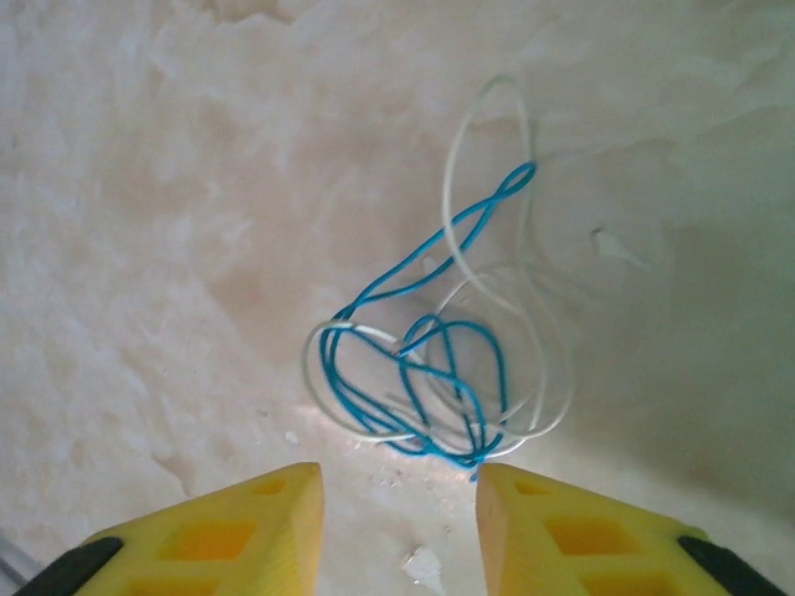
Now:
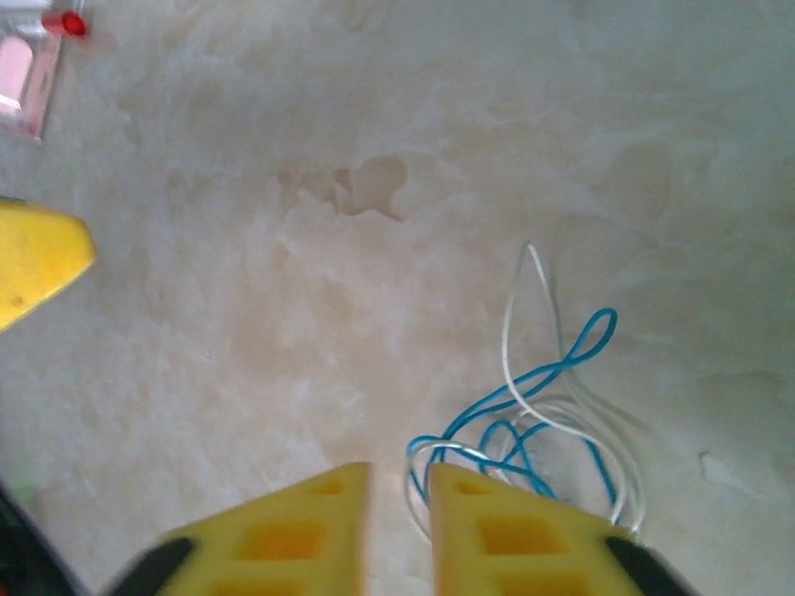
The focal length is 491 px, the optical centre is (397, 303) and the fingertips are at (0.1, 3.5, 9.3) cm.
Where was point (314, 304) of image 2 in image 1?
[195, 130]
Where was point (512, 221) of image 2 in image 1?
[411, 8]
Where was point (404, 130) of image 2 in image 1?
out of view
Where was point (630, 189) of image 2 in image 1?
out of view
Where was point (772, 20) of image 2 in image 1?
out of view
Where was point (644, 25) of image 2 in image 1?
out of view
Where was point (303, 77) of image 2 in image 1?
out of view
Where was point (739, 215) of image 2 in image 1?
out of view
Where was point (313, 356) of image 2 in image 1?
[194, 188]
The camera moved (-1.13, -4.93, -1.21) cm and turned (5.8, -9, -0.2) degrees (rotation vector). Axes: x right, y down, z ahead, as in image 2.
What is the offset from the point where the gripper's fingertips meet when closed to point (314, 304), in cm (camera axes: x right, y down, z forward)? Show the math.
Same point in image 1: (195, 130)
Lens distortion: small
Corrected for the turn = (195, 130) rotated by (-5.8, 9, 0.2) degrees = (285, 191)
Shift in y = 191 - 304 = -113 px
Pixels from centre = 191 - 303 = -112 px
Depth = (focal length * move down - pixels from centre * move ahead) / shift = (491 * (-4.93) - (-112) * (-1.21)) / (-113) = (-2420.63 - 135.52) / (-113) = -2556.15 / (-113) = 22.6 cm
Right of the camera = (x - centre x) * depth / focal length = (314 - 397) * 22.6 / 491 = -3.8 cm
Down from the camera = (y - centre y) * depth / focal length = (304 - 303) * 22.6 / 491 = 0.0 cm
From the fingertips = (right, down, depth) - fingertips = (-3.8, 0.0, 22.6) - (0.1, 3.5, 9.3) = (-3.9, -3.5, 13.3) cm
Is that point where the fingertips would close? no
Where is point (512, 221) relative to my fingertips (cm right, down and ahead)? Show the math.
Same point in image 1: (411, 8)
Lens distortion: small
Corrected for the turn = (411, 8) rotated by (-5.8, 9, 0.2) degrees = (487, 68)
Shift in y = 68 - 221 = -153 px
Pixels from centre = 68 - 303 = -235 px
Depth = (focal length * move down - pixels from centre * move ahead) / shift = (491 * (-4.93) - (-235) * (-1.21)) / (-153) = (-2420.63 - 284.35) / (-153) = -2704.98 / (-153) = 17.7 cm
Right of the camera = (x - centre x) * depth / focal length = (512 - 397) * 17.7 / 491 = 4.1 cm
Down from the camera = (y - centre y) * depth / focal length = (221 - 303) * 17.7 / 491 = -3.0 cm
From the fingertips = (right, down, depth) - fingertips = (4.1, -3.0, 17.7) - (0.1, 3.5, 9.3) = (4.0, -6.5, 8.4) cm
Is that point where the fingertips would close? no
